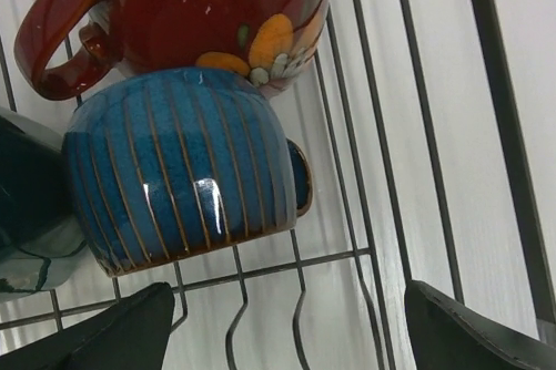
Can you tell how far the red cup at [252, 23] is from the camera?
0.155 m.
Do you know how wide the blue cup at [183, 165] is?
0.076 m.
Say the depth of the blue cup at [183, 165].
0.135 m.
